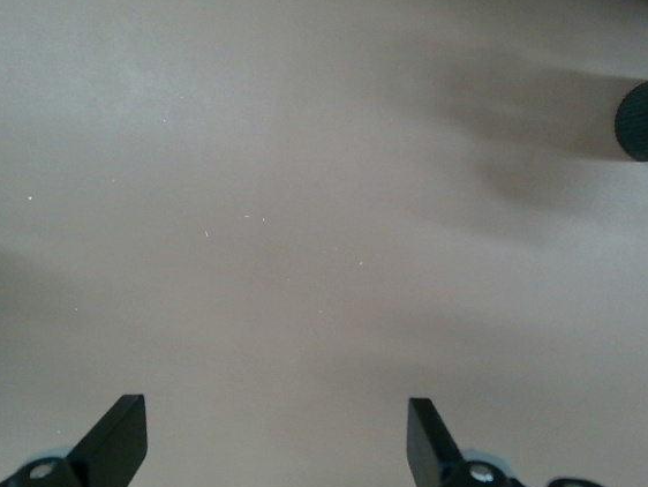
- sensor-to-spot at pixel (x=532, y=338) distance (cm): 56.9
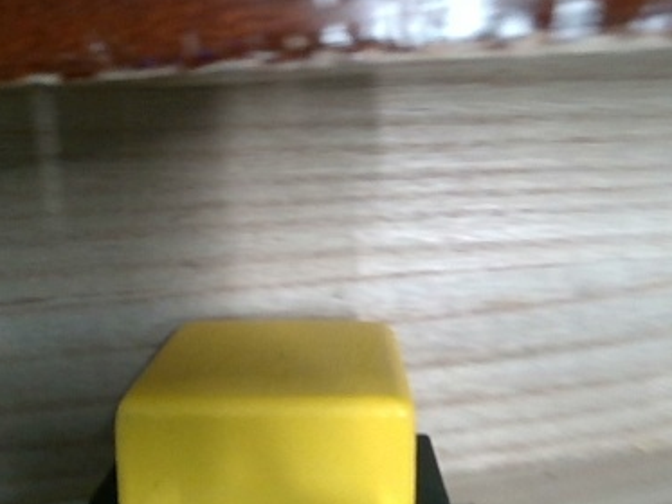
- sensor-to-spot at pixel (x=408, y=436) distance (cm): 12.1
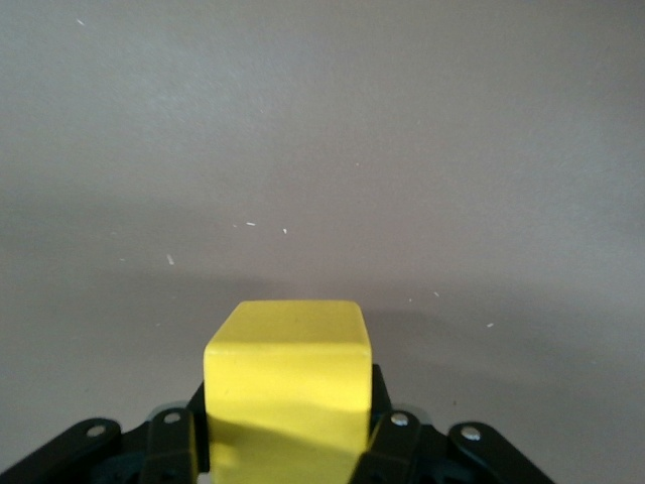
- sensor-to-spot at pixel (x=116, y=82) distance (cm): 22.1
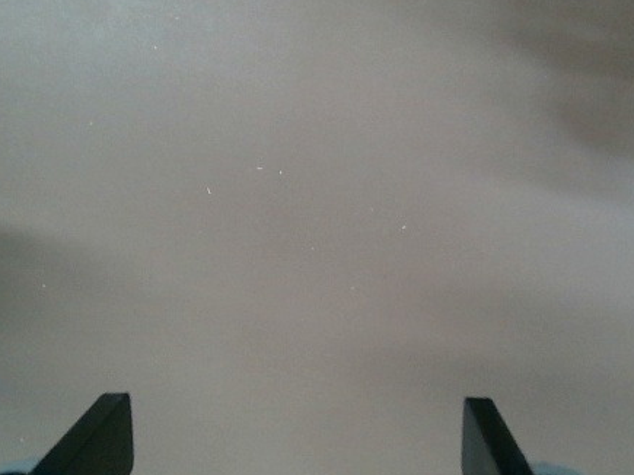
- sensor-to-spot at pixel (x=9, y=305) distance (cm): 57.9
